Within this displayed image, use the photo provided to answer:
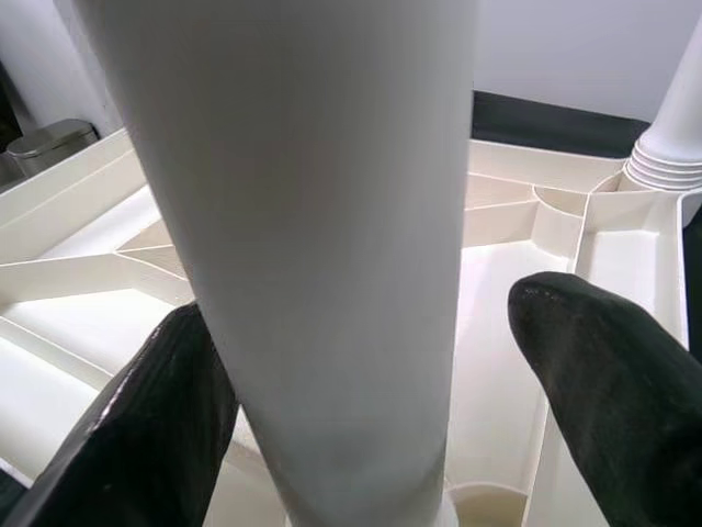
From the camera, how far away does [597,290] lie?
79 millimetres

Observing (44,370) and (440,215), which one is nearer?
(440,215)

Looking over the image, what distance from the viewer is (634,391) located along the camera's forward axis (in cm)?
6.1

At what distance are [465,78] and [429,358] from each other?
1.51 inches

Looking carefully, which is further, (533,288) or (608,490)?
(533,288)

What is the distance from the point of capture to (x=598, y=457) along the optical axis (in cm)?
6.9

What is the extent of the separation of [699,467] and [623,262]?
23.4 centimetres

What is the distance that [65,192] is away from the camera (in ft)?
1.232

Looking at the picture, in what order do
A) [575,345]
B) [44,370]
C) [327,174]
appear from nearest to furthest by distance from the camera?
1. [327,174]
2. [575,345]
3. [44,370]

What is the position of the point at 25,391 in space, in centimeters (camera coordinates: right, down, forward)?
(-17.4, 6.9, 23.3)

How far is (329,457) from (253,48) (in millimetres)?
59

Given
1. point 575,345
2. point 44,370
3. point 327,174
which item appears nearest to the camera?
point 327,174

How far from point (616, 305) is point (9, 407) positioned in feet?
0.899

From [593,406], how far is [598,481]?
1.2cm

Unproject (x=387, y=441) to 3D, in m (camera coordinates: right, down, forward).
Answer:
(0.006, 0.028, 0.069)

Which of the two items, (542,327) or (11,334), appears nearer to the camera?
(542,327)

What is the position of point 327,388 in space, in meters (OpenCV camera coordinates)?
(-0.003, 0.018, 0.062)

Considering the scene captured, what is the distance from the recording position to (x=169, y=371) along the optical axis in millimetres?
65

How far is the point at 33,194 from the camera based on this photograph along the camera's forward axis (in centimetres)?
36.5

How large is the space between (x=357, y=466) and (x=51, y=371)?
0.245 m

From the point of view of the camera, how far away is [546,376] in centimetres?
8.5

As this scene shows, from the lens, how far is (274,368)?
0.061 m

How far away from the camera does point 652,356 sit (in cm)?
6.2
